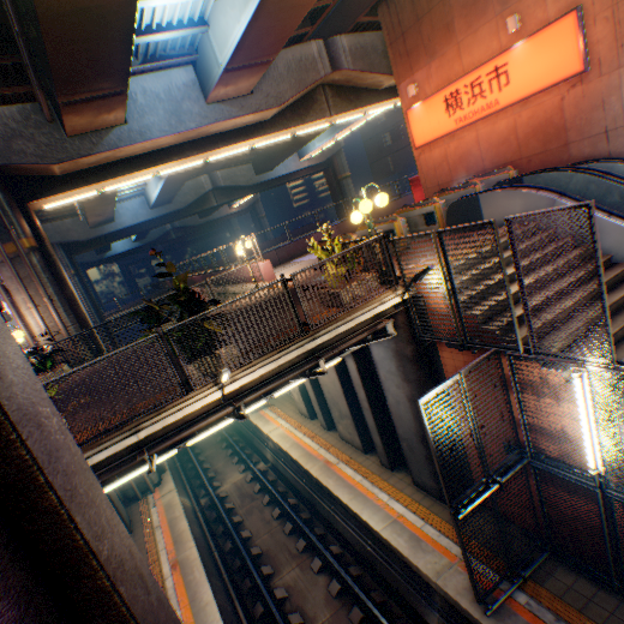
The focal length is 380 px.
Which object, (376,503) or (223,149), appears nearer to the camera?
(376,503)

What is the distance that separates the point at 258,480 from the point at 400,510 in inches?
293

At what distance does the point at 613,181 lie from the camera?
34.1 feet

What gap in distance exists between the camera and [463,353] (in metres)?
8.45

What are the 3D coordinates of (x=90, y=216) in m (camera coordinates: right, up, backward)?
(-16.54, 7.00, -27.94)

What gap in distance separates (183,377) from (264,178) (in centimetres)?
3688

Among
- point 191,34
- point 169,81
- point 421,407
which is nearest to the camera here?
point 421,407

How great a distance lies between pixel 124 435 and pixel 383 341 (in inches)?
246

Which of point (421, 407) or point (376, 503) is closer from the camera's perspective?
point (421, 407)

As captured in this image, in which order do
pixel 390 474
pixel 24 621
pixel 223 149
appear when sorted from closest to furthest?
1. pixel 24 621
2. pixel 390 474
3. pixel 223 149

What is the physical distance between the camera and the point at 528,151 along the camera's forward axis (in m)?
14.2

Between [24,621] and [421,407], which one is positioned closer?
[24,621]

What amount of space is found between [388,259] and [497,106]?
9.57 metres

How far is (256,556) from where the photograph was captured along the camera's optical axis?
39.9 feet

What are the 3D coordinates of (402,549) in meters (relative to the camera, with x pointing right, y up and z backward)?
(2.25, -6.00, -9.49)

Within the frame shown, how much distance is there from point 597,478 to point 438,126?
14.1 meters

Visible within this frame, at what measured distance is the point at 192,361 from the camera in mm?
6518

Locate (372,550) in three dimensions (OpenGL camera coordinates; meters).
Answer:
(1.69, -6.78, -10.62)

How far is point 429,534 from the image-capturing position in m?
9.66

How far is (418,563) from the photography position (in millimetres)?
9005

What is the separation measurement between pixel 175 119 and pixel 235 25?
4636 millimetres

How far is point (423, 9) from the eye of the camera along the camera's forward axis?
15.3 meters

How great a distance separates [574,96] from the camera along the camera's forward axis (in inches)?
495
